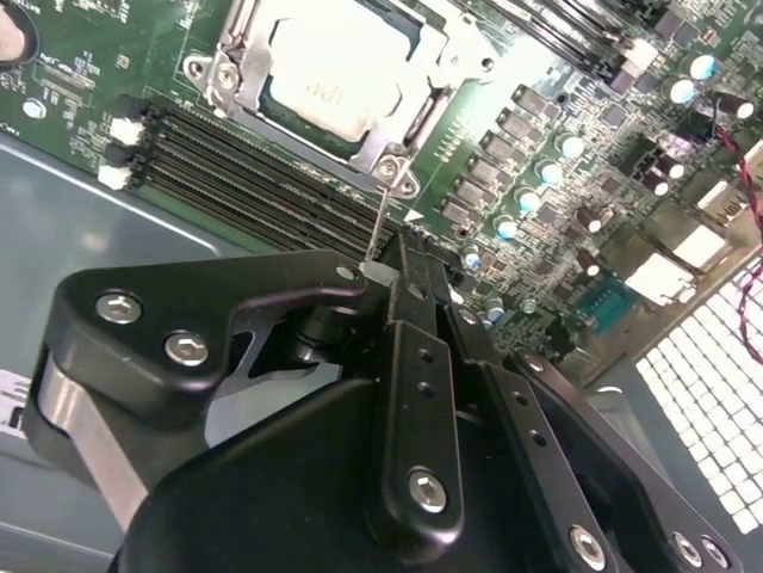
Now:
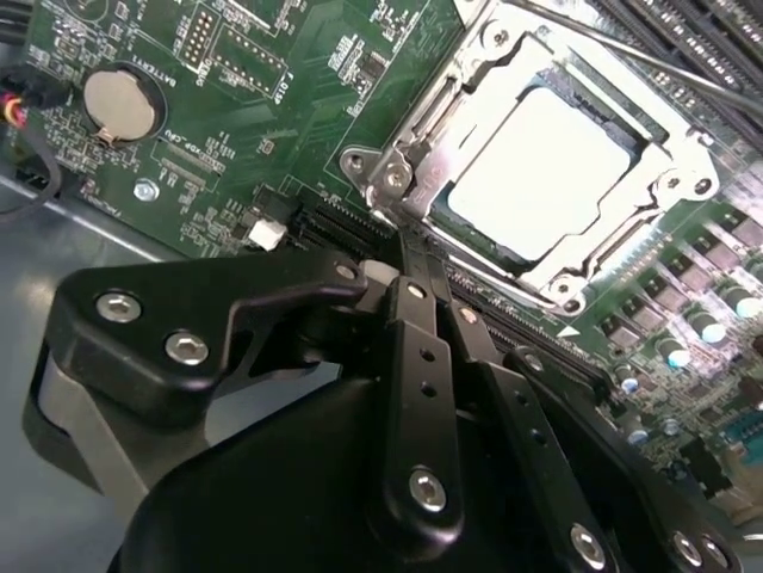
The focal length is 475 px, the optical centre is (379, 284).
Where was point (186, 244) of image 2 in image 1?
[77, 156]
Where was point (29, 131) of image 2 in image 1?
out of view
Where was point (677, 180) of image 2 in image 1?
[457, 58]
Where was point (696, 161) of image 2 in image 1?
[475, 43]
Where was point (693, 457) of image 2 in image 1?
[553, 334]
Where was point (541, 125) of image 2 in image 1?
[328, 17]
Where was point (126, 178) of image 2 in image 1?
[17, 99]
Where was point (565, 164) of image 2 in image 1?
[357, 50]
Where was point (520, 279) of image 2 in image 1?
[351, 163]
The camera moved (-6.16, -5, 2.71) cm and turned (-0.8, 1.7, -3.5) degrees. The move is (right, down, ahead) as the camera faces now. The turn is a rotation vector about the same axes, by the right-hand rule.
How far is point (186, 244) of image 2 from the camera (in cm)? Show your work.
Same point in image 1: (77, 156)
Lens distortion: small
Without the rotation = (77, 156) rotated by (0.8, -1.7, 3.5) degrees = (64, 127)
Parallax in x = 64 - 186 = -122 px
Pixels from centre = 64 - 379 = -315 px
Depth = (focal length * move right - pixels from centre * move ahead) / parallax = (475 * (-6.16) - (-315) * 2.71) / (-122) = (-2926 - (-853.65)) / (-122) = -2072.35 / (-122) = 17.0 cm
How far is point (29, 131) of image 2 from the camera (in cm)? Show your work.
Same point in image 1: out of view, so can't triangulate
Estimated depth: about 12.8 cm
